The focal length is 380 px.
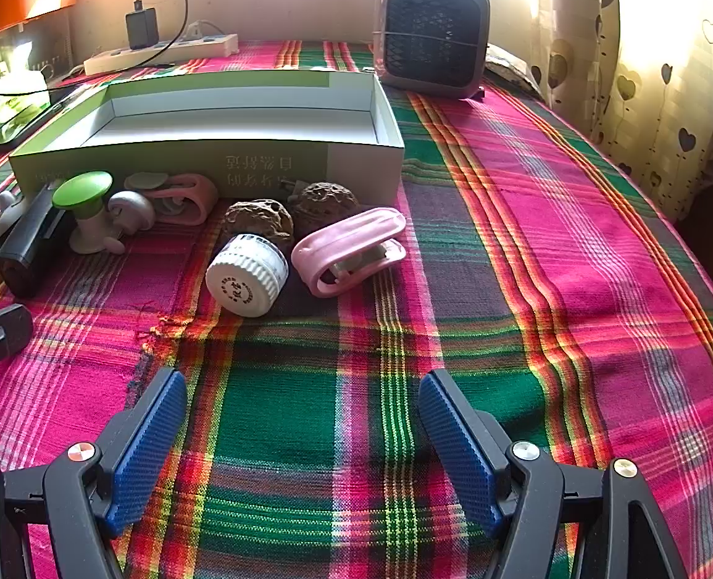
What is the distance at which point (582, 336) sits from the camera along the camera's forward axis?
0.152 metres

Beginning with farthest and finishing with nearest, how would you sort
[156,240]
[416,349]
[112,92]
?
[112,92] > [156,240] > [416,349]

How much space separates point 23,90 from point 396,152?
478mm

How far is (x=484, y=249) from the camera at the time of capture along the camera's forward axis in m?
0.185

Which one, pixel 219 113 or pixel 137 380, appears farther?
pixel 219 113

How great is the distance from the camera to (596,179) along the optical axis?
0.274 metres

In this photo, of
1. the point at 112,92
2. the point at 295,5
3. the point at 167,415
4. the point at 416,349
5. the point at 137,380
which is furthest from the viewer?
the point at 295,5

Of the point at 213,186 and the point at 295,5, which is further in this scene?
the point at 295,5

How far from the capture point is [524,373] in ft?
0.442

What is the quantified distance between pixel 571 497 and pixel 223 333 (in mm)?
117

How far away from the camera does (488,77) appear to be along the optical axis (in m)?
0.493

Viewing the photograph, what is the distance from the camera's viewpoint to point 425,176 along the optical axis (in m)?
0.230

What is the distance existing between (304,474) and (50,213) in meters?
0.166

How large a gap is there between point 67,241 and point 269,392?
5.51 inches

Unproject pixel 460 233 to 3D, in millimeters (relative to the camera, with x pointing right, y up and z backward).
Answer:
(55, 28, -192)

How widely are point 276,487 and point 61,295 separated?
5.02 inches

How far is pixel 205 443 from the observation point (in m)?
0.104

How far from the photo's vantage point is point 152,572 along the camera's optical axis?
0.235 feet

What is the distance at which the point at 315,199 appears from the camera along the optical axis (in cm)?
15.7

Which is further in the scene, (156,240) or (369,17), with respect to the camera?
(369,17)

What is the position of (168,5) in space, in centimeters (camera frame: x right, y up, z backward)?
(-31.4, 50.9, -47.4)

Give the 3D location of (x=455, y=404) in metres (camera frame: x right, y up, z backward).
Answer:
(0.026, -0.029, -0.093)

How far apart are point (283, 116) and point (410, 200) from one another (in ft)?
0.452
